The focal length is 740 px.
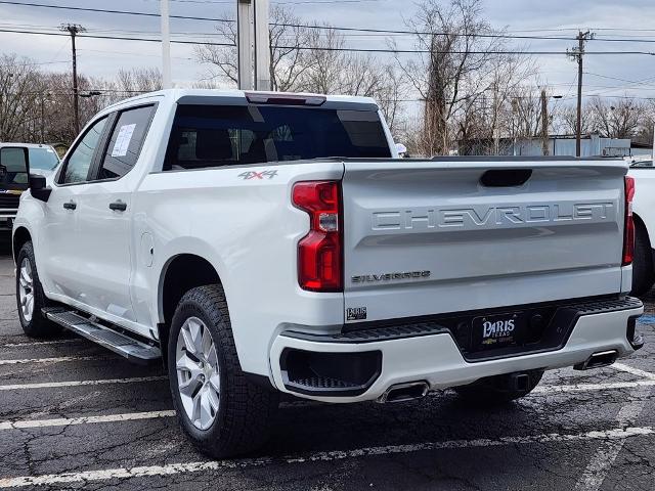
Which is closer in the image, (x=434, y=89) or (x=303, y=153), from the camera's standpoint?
(x=303, y=153)

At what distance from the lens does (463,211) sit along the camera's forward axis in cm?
337

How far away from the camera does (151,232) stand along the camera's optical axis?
425cm

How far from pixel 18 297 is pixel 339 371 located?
4940 millimetres

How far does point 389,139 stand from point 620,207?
217 cm

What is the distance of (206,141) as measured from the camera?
4949 millimetres

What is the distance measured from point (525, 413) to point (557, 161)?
5.80 feet

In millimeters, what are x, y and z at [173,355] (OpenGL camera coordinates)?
(-853, -609, -4102)

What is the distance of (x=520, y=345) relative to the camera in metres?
3.66

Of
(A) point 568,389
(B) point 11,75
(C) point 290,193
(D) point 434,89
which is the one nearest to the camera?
(C) point 290,193

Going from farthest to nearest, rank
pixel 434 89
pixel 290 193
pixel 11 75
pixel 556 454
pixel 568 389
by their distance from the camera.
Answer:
1. pixel 11 75
2. pixel 434 89
3. pixel 568 389
4. pixel 556 454
5. pixel 290 193

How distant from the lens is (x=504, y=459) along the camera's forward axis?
153 inches

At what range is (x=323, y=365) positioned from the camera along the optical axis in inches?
124

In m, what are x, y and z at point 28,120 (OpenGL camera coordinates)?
(-22.58, 9.46, -55.84)

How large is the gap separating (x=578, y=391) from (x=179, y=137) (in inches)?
127

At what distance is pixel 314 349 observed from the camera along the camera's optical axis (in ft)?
10.0

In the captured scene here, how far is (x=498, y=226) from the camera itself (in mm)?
3484

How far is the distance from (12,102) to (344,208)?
2273 inches

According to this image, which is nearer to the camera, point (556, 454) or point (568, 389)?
point (556, 454)

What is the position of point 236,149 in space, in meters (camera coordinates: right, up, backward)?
(-0.63, 0.66, -5.11)

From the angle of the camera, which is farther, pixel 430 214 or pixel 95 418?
pixel 95 418

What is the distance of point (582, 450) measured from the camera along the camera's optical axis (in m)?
4.02

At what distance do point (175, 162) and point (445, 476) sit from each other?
2533 millimetres
